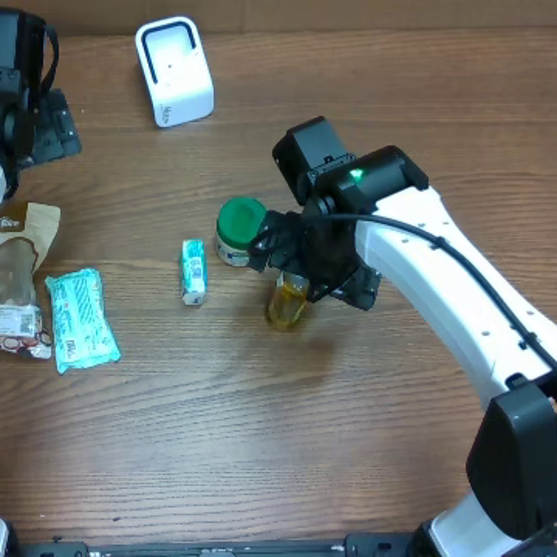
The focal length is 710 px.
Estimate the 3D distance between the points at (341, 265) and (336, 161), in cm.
10.9
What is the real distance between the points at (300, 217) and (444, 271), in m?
0.27
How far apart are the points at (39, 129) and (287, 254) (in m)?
0.28
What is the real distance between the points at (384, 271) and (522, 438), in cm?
17.4
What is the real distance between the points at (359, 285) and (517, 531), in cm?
30.9
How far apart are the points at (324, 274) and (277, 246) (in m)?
0.06
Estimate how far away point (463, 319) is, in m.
0.48
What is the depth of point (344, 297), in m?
0.74
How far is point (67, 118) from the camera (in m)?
0.72
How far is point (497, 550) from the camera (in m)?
0.58
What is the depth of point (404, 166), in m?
0.56
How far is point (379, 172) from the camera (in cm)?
56.5
